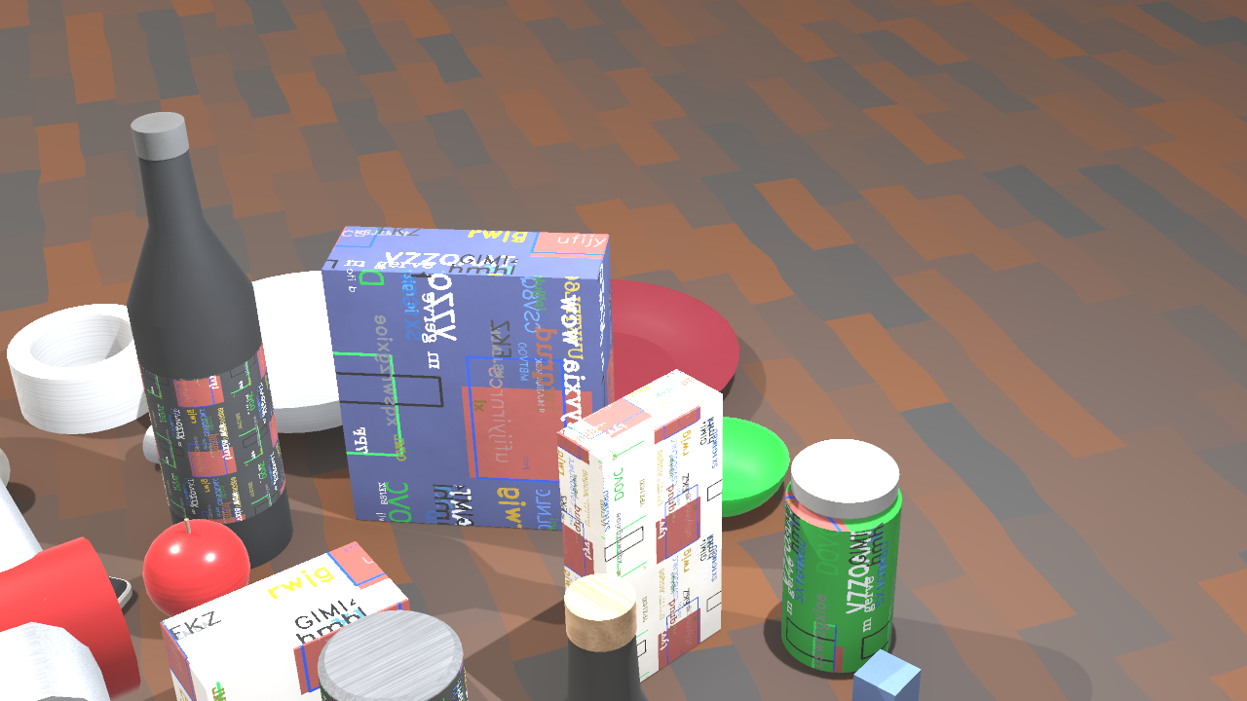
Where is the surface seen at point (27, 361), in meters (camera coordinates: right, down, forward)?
(-0.438, 0.008, 1.207)

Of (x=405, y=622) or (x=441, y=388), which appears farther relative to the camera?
(x=441, y=388)

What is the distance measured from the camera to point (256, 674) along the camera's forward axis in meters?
0.884

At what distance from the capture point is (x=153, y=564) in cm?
100.1

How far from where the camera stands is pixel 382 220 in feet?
4.897

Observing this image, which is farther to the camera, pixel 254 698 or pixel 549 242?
pixel 549 242

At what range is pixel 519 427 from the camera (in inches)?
41.61

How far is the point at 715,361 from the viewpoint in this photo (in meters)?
1.242

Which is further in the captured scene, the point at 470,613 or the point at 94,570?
the point at 470,613

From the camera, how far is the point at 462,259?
101.6cm

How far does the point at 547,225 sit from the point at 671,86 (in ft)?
1.105

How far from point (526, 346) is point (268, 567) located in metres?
0.229

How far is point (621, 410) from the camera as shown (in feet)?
2.974

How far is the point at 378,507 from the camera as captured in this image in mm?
1105

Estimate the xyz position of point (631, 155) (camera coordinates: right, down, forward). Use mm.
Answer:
(8, -190, 1598)

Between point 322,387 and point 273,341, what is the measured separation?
70mm

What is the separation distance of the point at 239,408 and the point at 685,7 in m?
1.078
